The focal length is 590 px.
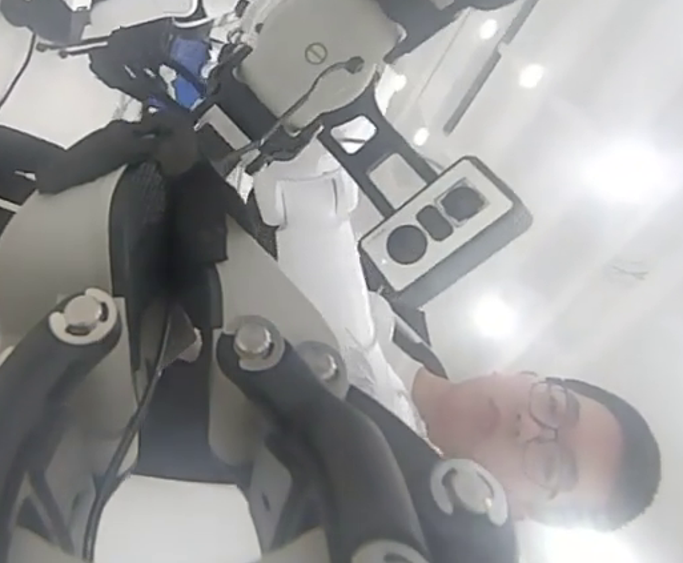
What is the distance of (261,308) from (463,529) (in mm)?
40

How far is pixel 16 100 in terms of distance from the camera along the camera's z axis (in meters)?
2.369

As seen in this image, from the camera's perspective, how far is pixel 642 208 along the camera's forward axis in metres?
5.383

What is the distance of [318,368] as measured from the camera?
0.301ft

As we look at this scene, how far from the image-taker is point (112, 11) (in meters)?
2.246

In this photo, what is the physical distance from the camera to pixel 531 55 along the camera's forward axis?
6.398 metres

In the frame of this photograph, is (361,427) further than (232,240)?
No

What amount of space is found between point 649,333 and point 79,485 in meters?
5.679

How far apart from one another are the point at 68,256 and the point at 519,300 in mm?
6202

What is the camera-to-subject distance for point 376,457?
3.19 inches

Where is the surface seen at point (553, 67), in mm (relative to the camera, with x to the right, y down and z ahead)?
(1938, -2137, 6240)

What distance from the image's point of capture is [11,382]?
0.253 ft

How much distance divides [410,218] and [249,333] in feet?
0.651

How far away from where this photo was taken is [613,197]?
219.08 inches

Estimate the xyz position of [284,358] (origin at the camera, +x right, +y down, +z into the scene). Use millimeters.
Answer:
(-9, 11, 90)

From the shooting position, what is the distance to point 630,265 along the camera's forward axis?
17.949 feet

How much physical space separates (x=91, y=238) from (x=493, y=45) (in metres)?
7.209

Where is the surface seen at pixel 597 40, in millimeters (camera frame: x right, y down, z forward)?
(2194, -2239, 5889)

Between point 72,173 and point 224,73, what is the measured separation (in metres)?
0.137
